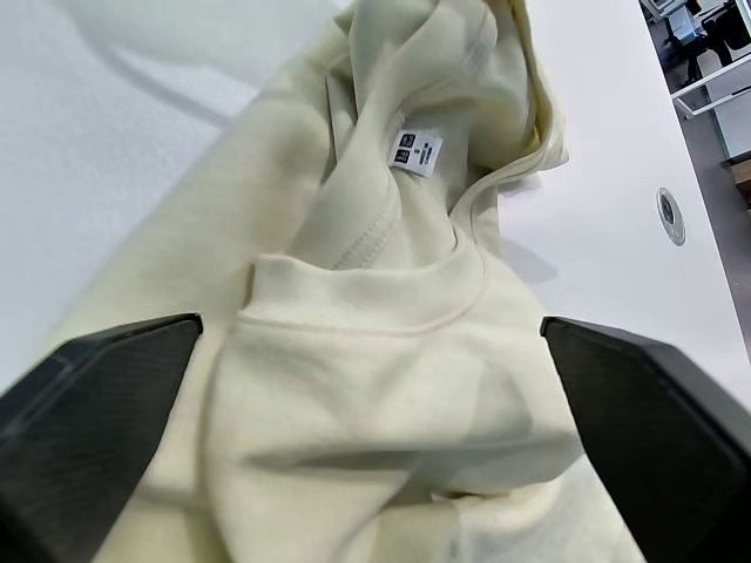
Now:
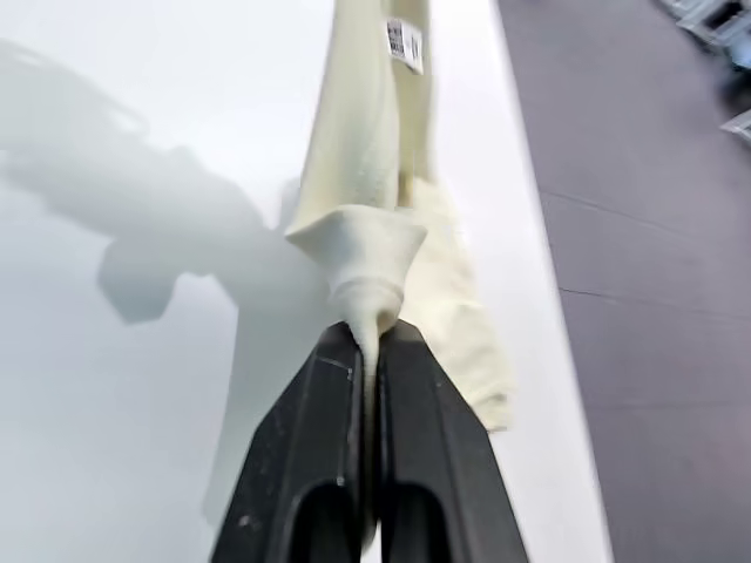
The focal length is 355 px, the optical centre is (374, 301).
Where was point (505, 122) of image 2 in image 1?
[657, 82]
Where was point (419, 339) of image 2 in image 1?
on the gripper
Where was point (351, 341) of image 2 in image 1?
on the gripper
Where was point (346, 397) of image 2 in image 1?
on the gripper
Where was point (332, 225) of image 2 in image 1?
moved
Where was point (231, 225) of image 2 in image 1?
[559, 198]
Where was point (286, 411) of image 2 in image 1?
on the gripper
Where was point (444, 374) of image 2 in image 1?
on the gripper
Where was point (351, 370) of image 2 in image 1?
on the gripper
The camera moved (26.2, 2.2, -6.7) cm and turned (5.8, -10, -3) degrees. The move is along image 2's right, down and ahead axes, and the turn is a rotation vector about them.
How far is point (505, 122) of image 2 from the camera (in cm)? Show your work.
Same point in image 1: (657, 82)
Lens distortion: small
Without the rotation = (657, 82) rotated by (-5.8, 10, 3) degrees = (766, 114)
Shift in x = 766 − 505 = 261 px
Pixels from centre = 766 − 374 = 392 px
Depth = (focal length × move right − pixels from centre × move ahead) / shift = (355 × 26.2 − 392 × (-6.7)) / 261 = (9301 − (-2626.4)) / 261 = 11927.4 / 261 = 45.7 cm
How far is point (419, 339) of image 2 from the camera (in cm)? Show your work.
Same point in image 1: it moves with the camera, so can't triangulate
Depth by eye ≈ 7.7 cm
